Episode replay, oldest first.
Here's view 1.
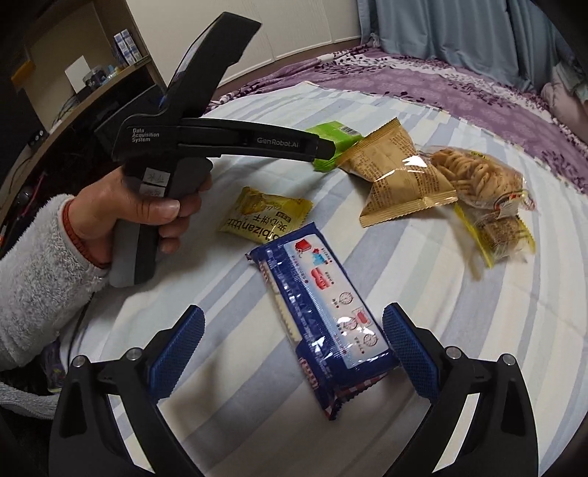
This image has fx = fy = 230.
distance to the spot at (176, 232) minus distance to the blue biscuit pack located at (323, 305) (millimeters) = 35
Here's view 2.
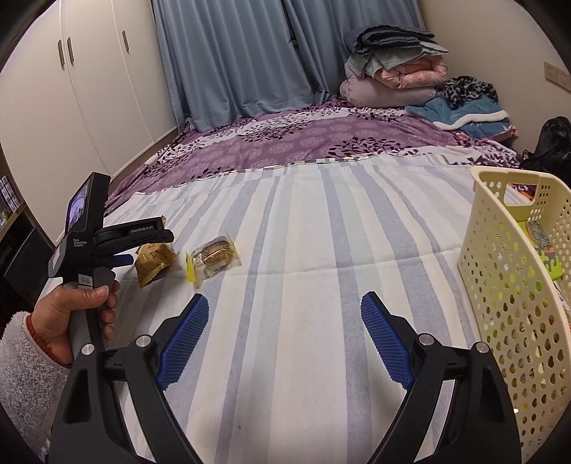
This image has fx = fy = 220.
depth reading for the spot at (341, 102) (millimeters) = 1080
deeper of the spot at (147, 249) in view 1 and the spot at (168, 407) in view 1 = spot at (147, 249) in view 1
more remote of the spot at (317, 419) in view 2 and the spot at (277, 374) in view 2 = spot at (277, 374) in view 2
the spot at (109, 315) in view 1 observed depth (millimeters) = 164
